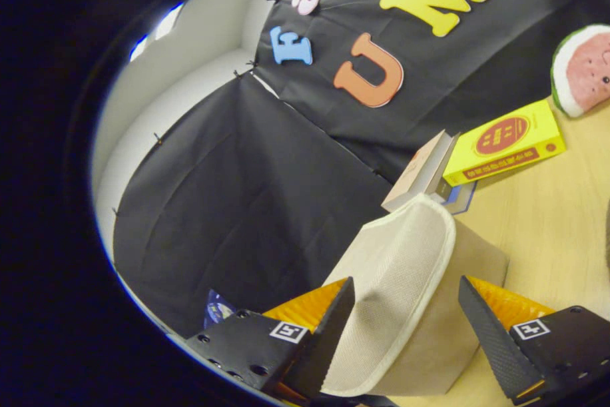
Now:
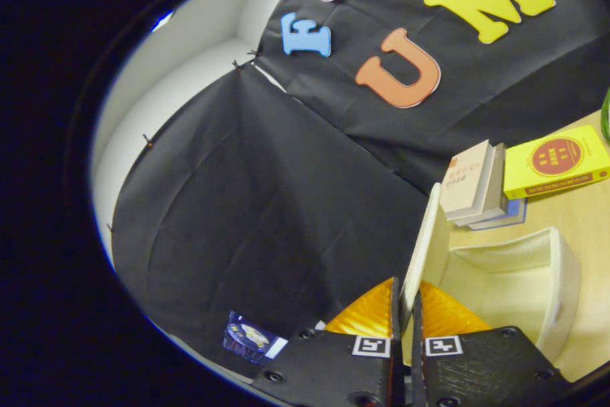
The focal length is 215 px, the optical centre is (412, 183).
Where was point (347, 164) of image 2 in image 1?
[330, 162]
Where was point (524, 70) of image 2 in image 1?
[480, 56]
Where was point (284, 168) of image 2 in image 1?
[273, 167]
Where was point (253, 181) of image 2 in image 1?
[246, 177]
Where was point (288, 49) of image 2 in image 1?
[278, 59]
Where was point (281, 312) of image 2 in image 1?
[260, 298]
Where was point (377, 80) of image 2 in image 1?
[351, 82]
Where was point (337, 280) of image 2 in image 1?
[315, 271]
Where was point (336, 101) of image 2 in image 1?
[321, 105]
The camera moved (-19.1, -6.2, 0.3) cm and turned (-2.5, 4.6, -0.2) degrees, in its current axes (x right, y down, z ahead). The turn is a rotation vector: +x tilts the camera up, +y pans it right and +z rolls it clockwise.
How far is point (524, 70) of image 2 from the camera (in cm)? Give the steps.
Same point in image 1: (480, 56)
Lens distortion: too large to triangulate
Depth ≈ 54.0 cm
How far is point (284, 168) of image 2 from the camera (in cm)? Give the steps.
Same point in image 1: (273, 167)
Lens distortion: too large to triangulate
Depth ≈ 88.8 cm
